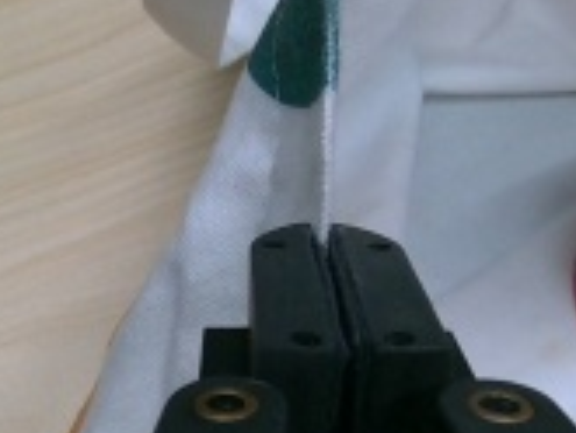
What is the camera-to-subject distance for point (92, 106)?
11.21 inches

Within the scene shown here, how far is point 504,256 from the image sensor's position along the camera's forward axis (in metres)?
0.254

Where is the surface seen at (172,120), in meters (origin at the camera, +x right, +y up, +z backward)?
(-0.043, 0.035, -0.283)

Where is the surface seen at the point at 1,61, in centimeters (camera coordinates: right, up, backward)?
(-11.0, 5.9, -29.4)

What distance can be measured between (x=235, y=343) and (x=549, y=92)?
22.7 centimetres

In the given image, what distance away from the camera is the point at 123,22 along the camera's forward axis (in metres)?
0.305

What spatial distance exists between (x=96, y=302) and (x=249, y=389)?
17.9 cm

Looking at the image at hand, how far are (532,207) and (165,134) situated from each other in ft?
0.434

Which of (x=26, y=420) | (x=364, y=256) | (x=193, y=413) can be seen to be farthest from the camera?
(x=26, y=420)

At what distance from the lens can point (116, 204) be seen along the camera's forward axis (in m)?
0.264

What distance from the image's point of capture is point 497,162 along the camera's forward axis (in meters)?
0.273

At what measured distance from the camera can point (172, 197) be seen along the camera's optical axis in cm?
26.6

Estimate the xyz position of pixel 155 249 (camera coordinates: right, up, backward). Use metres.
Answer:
(-0.045, -0.012, -0.256)

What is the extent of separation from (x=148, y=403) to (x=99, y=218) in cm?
8.6

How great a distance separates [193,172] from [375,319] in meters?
0.189

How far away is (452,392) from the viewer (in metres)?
0.078

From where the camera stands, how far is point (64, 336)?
0.239 meters

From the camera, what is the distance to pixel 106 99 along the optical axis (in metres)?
0.287

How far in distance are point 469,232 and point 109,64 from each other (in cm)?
14.8

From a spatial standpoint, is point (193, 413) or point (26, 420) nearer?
point (193, 413)

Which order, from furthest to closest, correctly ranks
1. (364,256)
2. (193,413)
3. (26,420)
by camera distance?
(26,420) → (364,256) → (193,413)

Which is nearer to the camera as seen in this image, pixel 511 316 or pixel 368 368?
pixel 368 368
